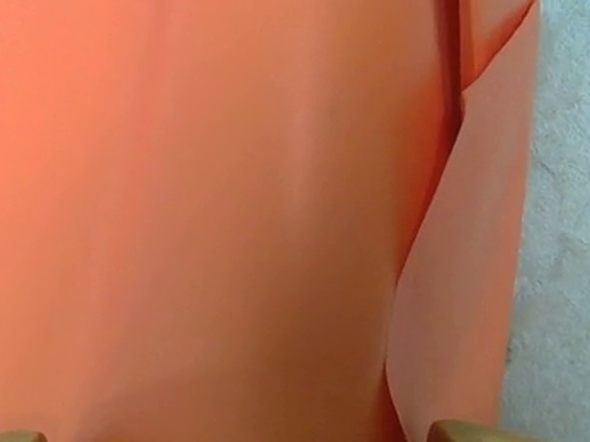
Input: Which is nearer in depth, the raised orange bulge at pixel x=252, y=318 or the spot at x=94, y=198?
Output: the raised orange bulge at pixel x=252, y=318
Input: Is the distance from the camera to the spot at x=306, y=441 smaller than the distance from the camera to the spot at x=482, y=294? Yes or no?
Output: yes
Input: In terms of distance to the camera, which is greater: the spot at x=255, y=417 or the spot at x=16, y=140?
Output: the spot at x=16, y=140
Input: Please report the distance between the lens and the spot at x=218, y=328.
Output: 7.6 cm
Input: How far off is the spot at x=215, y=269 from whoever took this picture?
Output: 7.7 cm
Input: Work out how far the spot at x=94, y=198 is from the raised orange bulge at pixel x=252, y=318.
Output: 4.1 cm
